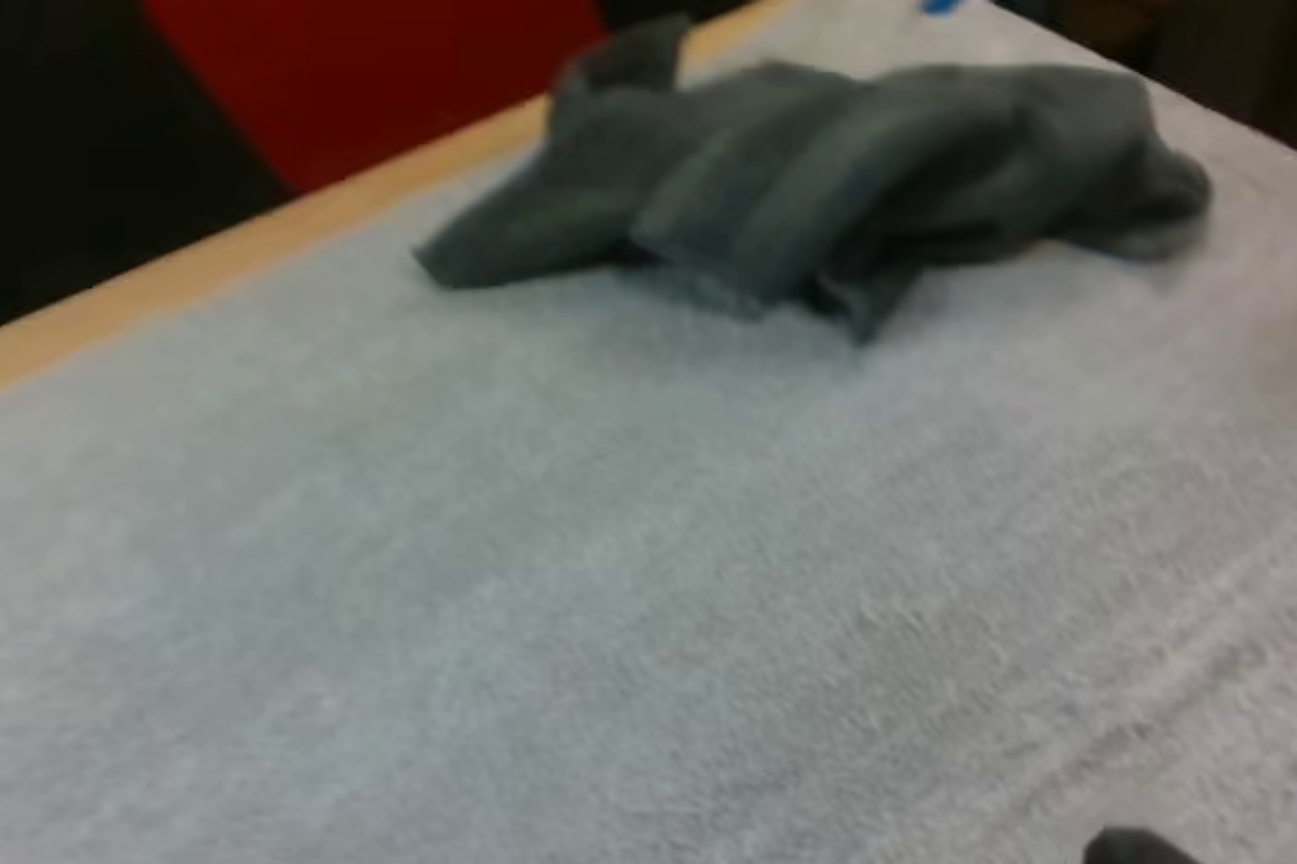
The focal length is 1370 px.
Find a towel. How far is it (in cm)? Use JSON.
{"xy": [824, 172], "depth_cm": 56.4}
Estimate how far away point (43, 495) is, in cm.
52.4
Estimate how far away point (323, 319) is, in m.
0.586
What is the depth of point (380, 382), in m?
0.559
